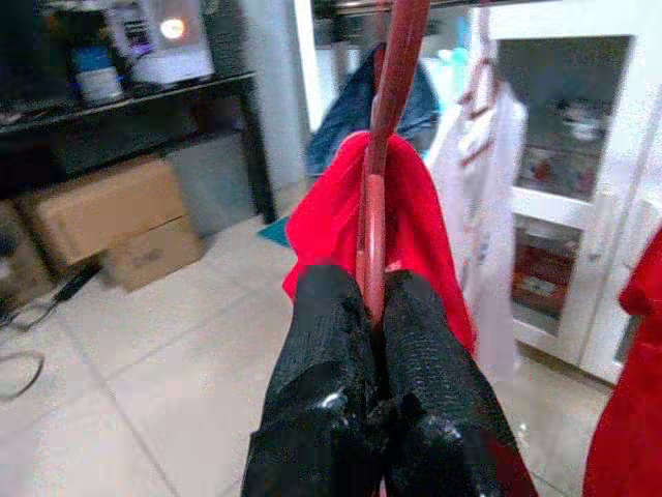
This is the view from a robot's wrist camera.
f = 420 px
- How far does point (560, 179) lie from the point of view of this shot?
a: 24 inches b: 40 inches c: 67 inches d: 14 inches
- b
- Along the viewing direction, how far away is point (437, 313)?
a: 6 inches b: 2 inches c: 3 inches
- c
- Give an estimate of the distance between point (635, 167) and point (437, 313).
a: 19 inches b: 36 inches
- b
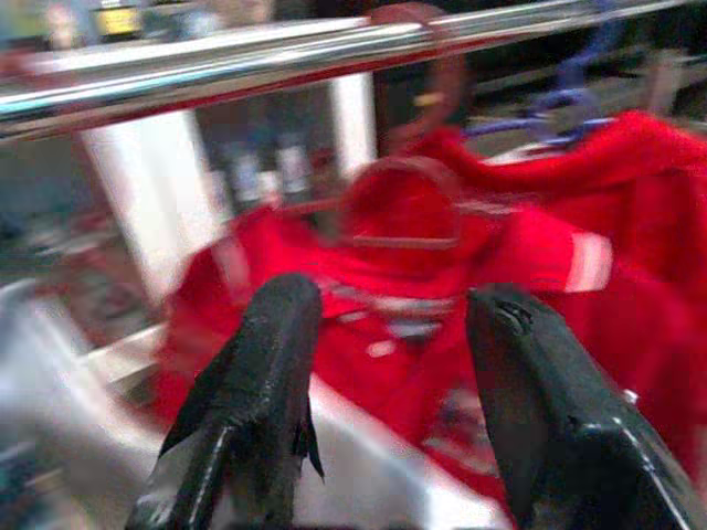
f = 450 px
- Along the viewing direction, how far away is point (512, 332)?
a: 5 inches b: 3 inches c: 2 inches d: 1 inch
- b
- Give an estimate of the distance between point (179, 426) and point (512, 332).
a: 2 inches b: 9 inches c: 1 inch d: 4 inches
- a
